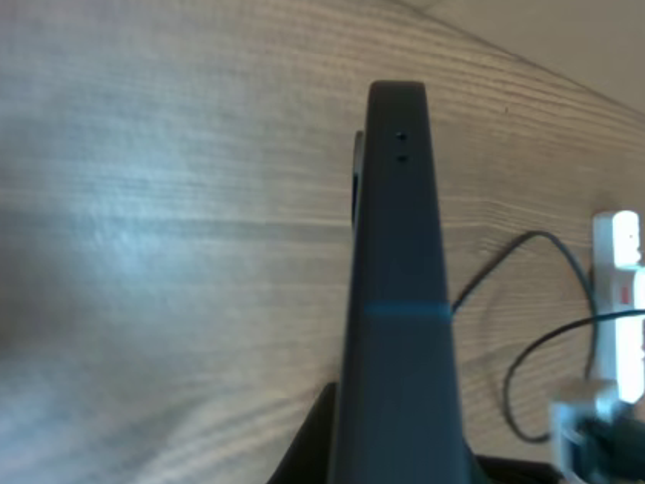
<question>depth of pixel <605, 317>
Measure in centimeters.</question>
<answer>Maybe 48.9 cm.</answer>
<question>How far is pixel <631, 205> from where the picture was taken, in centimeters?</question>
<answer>Around 55.9 cm.</answer>
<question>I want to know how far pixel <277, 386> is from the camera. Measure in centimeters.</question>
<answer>The depth is 30.2 cm.</answer>
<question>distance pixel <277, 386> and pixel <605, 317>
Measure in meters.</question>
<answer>roughly 0.368 m</answer>
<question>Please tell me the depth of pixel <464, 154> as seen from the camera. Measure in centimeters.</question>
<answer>39.1 cm or so.</answer>
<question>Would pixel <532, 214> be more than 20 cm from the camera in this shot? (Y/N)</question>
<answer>Y.</answer>
